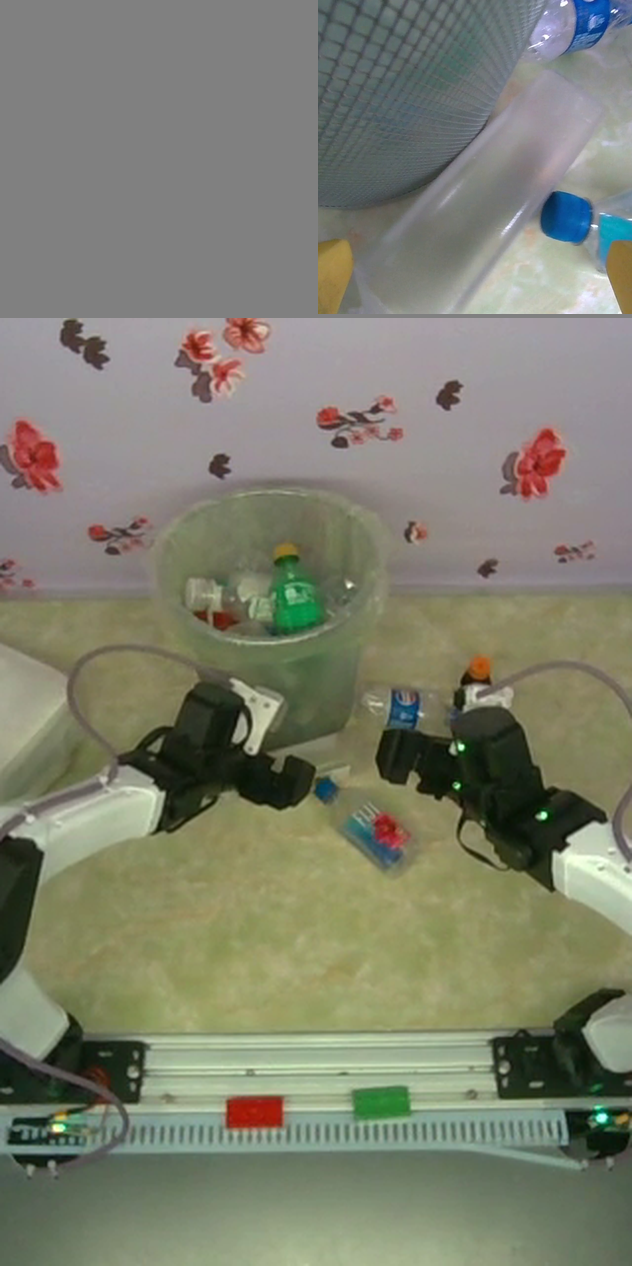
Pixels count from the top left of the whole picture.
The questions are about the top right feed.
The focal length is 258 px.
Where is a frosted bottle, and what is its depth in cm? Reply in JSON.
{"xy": [482, 216], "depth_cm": 13.5}
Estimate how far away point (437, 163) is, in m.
0.153
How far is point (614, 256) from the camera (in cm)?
8.8
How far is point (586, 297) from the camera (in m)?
0.178
